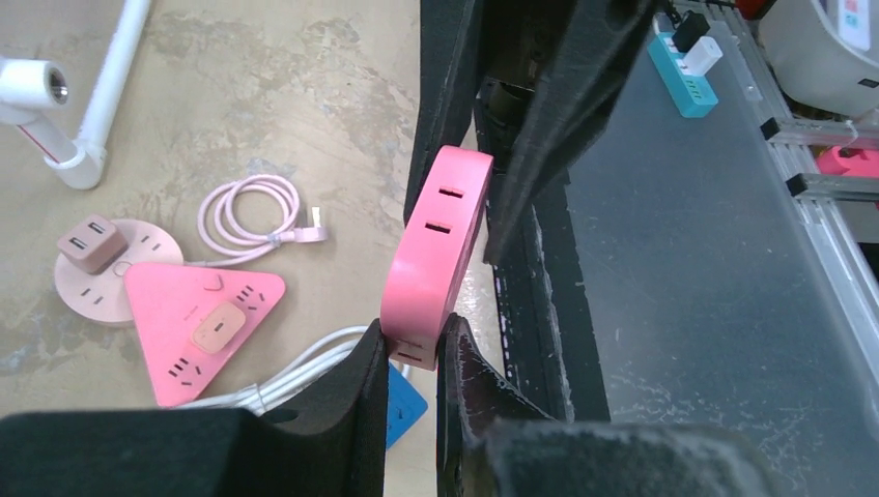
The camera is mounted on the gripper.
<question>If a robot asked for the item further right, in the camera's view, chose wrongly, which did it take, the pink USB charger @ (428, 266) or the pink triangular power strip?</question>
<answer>the pink triangular power strip</answer>
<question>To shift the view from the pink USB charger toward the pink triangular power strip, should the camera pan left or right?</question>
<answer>left</answer>
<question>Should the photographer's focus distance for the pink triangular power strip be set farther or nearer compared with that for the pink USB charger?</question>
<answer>farther</answer>
